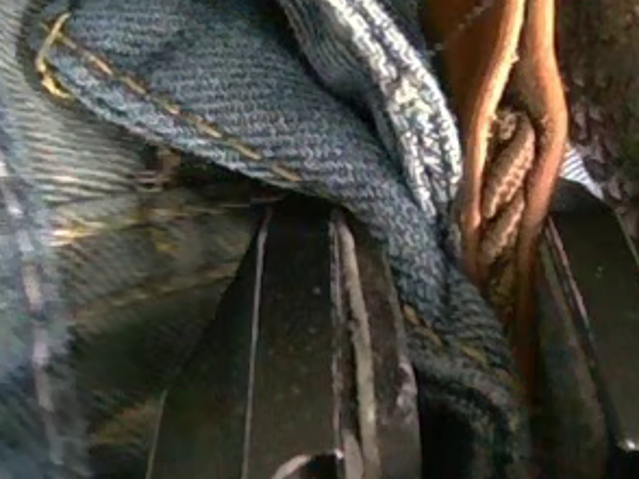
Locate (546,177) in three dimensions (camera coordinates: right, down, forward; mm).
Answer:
(20, -6, 75)

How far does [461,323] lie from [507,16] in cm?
2.7

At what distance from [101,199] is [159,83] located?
13mm

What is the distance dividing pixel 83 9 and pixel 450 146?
0.039 m

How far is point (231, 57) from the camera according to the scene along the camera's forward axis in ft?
0.273

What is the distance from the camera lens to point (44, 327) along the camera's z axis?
7.8 cm

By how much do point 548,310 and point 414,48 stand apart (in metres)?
0.025

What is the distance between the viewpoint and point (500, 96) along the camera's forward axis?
77mm

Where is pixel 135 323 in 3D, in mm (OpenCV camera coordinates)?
(-18, 8, 84)

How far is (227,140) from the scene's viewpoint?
8.2 cm

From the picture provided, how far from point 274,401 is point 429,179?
0.025m

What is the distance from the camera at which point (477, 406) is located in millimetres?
74

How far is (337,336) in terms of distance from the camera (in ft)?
0.223

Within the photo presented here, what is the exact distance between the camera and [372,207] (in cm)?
7.7

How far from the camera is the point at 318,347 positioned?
6.6 centimetres

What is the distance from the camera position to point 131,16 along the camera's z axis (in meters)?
0.084

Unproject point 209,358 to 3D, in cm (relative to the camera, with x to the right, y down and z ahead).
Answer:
(-0.9, 0.9, 6.8)

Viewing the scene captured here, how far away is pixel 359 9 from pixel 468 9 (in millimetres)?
11
